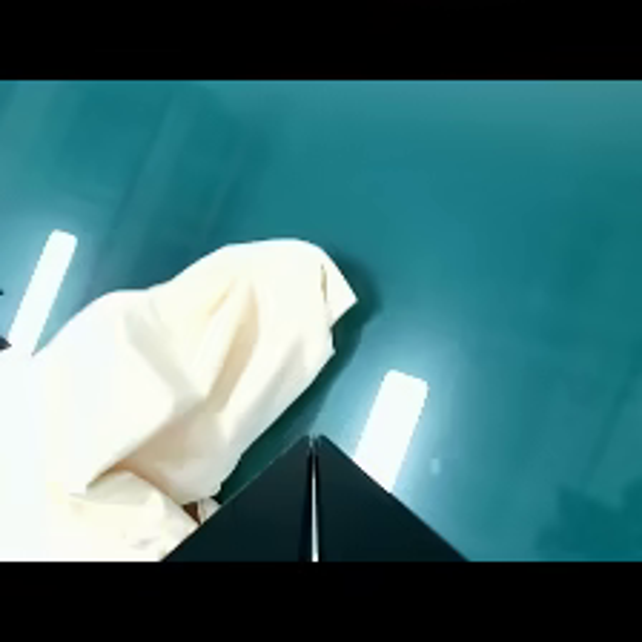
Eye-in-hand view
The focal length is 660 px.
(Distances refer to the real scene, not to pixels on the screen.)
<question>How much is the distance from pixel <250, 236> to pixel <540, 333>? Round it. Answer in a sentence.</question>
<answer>As the crow flies, pixel <250, 236> to pixel <540, 333> is 24cm.</answer>
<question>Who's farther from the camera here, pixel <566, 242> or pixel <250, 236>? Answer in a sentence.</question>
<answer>Between pixel <566, 242> and pixel <250, 236>, the more distant from the lens is pixel <250, 236>.</answer>
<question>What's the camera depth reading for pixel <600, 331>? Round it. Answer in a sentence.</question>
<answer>Pixel <600, 331> has a depth from the camera of 41cm.</answer>
